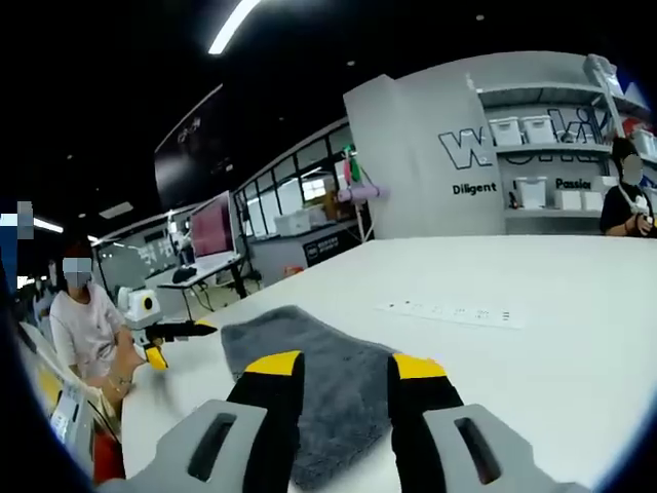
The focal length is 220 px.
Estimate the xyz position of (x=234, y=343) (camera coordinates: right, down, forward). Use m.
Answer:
(-0.196, 0.162, 0.344)

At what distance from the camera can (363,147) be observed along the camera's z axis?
2.541 meters

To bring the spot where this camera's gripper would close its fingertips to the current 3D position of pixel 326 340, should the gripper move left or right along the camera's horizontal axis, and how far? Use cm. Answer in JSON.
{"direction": "left", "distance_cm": 3.2}

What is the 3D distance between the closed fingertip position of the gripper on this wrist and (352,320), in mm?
300

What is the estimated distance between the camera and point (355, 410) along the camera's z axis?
169 millimetres

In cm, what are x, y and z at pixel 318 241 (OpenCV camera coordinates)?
(-24.1, -15.4, 238.1)

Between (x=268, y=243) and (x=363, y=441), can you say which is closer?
(x=363, y=441)

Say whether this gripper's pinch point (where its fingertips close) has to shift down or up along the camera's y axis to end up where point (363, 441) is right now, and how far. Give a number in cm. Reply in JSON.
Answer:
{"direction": "down", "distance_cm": 10.1}

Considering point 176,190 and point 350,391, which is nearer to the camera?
point 350,391

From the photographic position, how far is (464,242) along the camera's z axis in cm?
74.0

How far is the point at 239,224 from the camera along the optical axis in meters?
5.188

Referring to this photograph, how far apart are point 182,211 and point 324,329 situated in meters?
6.696

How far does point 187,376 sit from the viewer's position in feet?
0.952

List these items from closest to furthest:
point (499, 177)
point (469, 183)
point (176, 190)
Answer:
1. point (176, 190)
2. point (499, 177)
3. point (469, 183)

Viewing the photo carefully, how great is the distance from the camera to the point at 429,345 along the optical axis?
28.7cm

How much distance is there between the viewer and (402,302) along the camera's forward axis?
0.442 meters

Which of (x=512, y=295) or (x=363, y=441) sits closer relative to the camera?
(x=363, y=441)

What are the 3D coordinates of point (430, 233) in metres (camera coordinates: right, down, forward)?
(1.090, -0.270, 2.471)

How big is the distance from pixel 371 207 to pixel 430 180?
850 millimetres

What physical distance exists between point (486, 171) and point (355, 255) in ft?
6.596

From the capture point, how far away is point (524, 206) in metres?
1.396

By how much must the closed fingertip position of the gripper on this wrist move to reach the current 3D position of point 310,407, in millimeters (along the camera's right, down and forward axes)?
(-43, 103, 58)

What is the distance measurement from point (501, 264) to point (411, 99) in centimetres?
252.2

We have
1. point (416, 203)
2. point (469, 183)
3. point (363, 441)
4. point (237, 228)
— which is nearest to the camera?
point (363, 441)

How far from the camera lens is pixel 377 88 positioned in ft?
7.013

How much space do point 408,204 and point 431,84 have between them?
1601 mm

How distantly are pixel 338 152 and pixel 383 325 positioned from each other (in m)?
3.747
